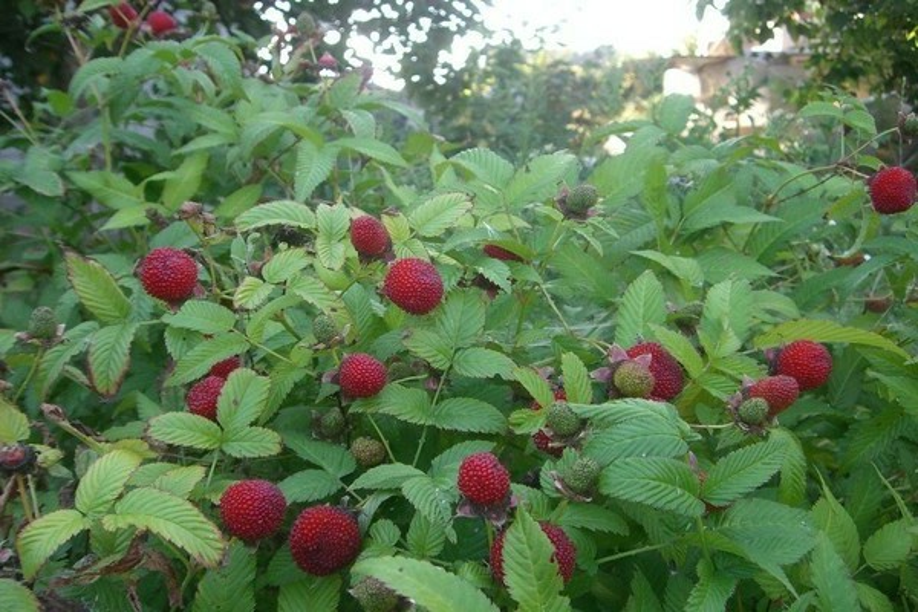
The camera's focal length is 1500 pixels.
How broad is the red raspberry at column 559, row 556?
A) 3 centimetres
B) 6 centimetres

A) 3 centimetres

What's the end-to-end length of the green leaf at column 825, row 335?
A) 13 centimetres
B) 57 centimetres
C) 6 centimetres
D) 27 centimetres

C) 6 centimetres

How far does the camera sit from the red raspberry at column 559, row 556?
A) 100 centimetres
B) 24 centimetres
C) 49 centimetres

C) 49 centimetres

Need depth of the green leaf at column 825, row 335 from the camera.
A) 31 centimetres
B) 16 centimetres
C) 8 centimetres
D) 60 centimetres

D) 60 centimetres

